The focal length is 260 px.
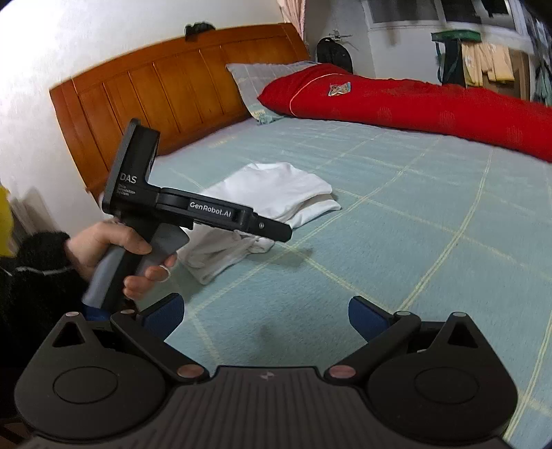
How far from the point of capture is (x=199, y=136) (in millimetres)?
1077

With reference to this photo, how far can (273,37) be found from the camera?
3.769 ft

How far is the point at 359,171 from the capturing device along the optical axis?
436 mm

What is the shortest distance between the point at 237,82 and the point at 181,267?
41.83 inches

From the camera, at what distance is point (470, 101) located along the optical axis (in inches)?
17.92

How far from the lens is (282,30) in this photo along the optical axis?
117.2cm

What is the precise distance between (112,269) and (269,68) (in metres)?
1.256

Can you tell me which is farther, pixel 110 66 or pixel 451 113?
pixel 110 66

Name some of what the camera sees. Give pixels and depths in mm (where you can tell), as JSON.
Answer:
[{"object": "wooden headboard", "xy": [180, 86], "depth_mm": 953}, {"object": "pillow", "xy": [255, 86], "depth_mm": 1050}, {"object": "black sleeve", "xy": [41, 282]}, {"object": "garment", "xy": [276, 189], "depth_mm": 372}]

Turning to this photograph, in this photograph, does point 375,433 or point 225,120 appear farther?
point 225,120

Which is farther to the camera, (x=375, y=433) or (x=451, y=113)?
(x=451, y=113)

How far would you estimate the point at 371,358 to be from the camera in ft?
0.207

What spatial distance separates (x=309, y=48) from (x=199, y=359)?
1.895 metres

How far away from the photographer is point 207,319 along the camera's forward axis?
0.248m

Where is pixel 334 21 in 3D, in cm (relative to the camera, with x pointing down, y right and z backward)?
(-175.8, 52.7, -147.8)

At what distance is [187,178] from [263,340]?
511mm

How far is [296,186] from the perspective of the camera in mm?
363

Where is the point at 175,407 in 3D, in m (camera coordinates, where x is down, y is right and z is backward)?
(0.037, -0.021, -0.044)
